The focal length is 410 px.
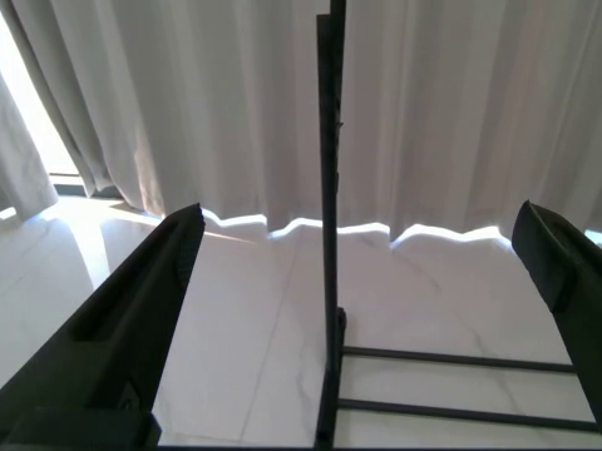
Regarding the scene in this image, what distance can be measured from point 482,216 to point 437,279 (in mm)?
312

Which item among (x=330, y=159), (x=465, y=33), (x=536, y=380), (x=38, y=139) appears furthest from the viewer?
(x=38, y=139)

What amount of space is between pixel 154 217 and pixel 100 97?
42.6cm

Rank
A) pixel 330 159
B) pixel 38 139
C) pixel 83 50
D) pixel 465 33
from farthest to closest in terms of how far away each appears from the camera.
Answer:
pixel 38 139 → pixel 83 50 → pixel 465 33 → pixel 330 159

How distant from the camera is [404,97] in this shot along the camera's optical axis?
1142mm

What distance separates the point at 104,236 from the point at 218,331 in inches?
25.10

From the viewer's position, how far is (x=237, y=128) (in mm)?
1293

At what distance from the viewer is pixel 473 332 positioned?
3.320 ft

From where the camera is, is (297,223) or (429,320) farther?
(297,223)

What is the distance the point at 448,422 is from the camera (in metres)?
0.810

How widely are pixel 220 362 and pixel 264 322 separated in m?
0.156

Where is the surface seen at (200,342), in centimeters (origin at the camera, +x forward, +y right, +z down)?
(102.5, -25.0, 29.4)

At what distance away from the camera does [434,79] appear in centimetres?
112.2

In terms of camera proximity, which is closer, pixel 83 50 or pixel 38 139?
pixel 83 50

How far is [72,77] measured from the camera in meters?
1.329

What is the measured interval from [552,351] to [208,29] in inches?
48.81

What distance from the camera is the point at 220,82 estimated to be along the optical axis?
1222 millimetres

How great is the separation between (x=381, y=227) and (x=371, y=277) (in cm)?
23.6

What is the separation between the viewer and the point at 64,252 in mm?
1352

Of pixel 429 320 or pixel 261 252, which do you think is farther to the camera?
pixel 261 252

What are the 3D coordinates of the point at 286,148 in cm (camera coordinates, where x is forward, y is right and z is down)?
(130.5, -4.3, -24.6)

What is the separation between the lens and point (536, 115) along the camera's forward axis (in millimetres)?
1105

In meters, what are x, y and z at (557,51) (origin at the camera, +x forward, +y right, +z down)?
(1.014, 0.673, -0.457)
